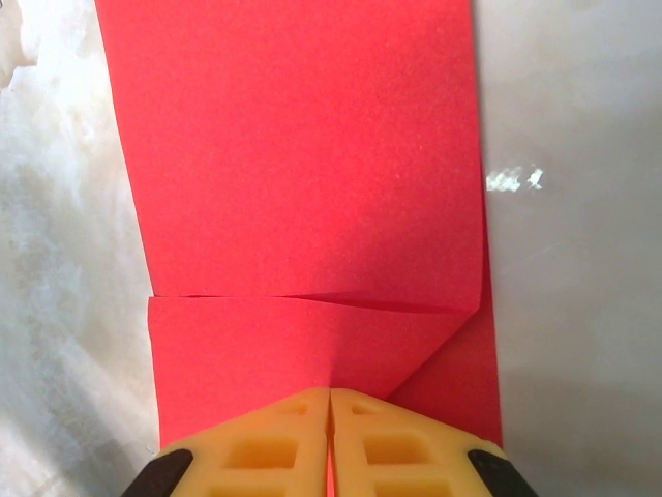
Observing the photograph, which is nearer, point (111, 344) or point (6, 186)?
point (111, 344)

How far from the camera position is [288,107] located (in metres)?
0.082

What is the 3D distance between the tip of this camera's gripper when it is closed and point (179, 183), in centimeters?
6.7

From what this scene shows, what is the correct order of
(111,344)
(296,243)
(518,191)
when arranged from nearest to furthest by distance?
(518,191), (296,243), (111,344)

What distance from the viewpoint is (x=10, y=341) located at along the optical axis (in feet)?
0.665

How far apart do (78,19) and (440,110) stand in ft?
0.390

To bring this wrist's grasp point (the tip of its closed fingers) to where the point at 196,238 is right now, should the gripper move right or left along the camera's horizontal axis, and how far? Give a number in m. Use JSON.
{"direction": "left", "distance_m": 0.036}

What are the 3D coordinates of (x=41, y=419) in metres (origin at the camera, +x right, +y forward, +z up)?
(-0.143, 0.199, -0.083)

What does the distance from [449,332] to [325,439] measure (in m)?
0.028

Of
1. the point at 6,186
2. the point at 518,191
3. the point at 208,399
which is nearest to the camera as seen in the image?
the point at 518,191

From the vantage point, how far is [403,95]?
69 mm

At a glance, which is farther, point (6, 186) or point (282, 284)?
point (6, 186)

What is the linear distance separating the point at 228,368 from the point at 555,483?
76mm

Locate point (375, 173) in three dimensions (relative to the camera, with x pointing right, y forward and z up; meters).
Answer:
(0.008, 0.074, 0.014)

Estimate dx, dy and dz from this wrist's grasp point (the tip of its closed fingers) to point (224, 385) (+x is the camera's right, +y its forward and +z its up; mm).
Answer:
(-29, 15, 0)

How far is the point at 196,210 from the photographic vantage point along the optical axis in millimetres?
103

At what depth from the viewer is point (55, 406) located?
0.186 metres

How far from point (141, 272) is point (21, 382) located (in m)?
0.139

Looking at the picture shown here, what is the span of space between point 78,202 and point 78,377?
0.249 feet

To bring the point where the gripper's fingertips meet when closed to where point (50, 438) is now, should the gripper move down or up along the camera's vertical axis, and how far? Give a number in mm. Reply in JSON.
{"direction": "down", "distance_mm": 56}

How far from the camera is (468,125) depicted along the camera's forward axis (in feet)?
0.215

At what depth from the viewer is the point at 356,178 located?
0.076 metres

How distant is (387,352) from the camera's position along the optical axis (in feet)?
0.258

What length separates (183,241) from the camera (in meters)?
0.108

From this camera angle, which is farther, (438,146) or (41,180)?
(41,180)

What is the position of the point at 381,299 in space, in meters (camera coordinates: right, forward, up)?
(0.009, 0.077, -0.009)
